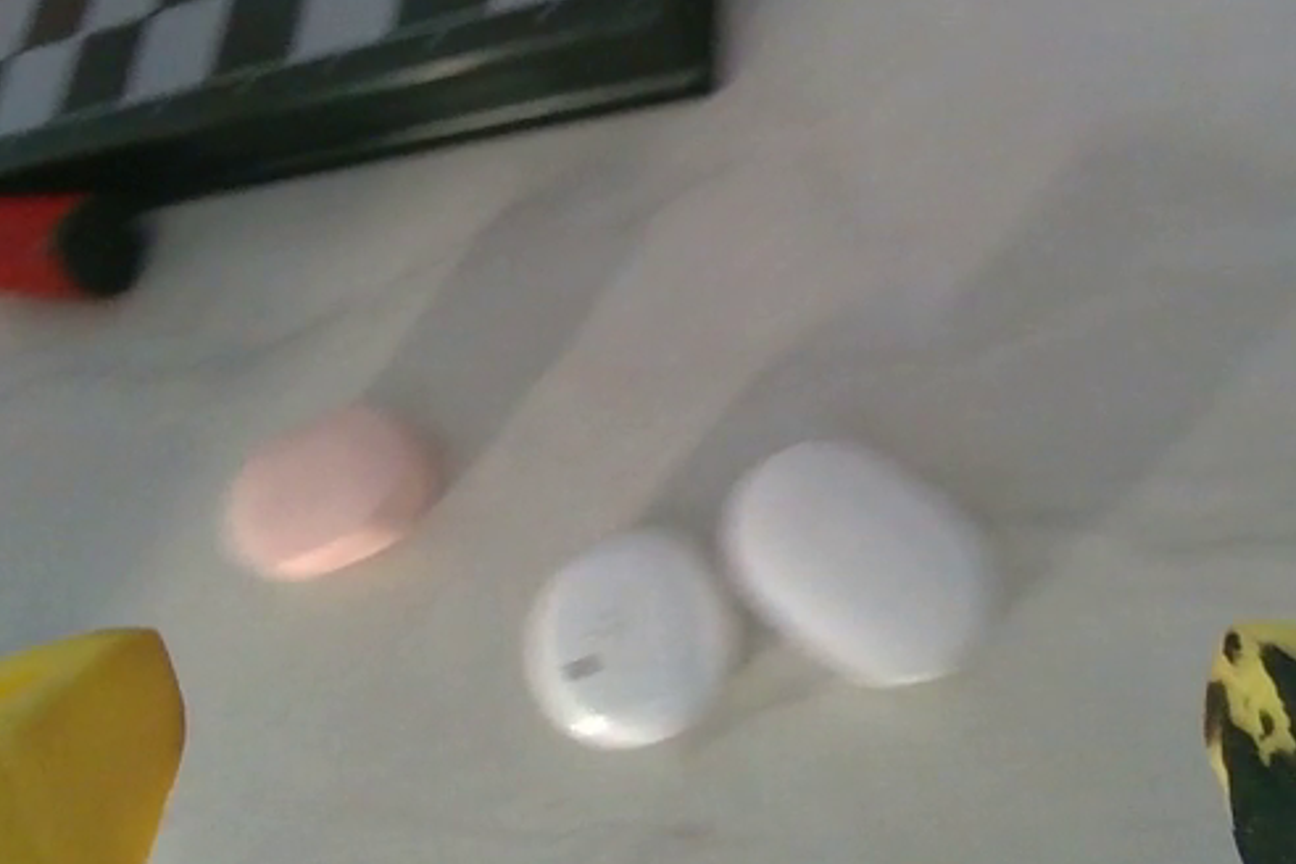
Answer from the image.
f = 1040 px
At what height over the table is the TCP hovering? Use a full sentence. The fingertips are 15.6 cm off the table.
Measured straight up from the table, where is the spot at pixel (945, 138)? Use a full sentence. The spot at pixel (945, 138) is 0.0 cm above the table.
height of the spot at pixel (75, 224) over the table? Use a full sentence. Relative to the table, the height of the spot at pixel (75, 224) is 3.4 cm.
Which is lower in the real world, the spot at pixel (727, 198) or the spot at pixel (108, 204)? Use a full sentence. The one that's lower is the spot at pixel (727, 198).
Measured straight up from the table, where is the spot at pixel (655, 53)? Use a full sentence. The spot at pixel (655, 53) is 2.4 cm above the table.
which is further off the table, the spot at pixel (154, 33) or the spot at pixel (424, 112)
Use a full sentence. Of the spot at pixel (154, 33) and the spot at pixel (424, 112), the spot at pixel (154, 33) is higher.
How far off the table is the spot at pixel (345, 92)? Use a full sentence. The spot at pixel (345, 92) is 3.9 cm above the table.
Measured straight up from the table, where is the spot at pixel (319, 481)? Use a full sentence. The spot at pixel (319, 481) is 2.6 cm above the table.
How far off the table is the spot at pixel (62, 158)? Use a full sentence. Measured up from the table, the spot at pixel (62, 158) is at 4.0 cm.
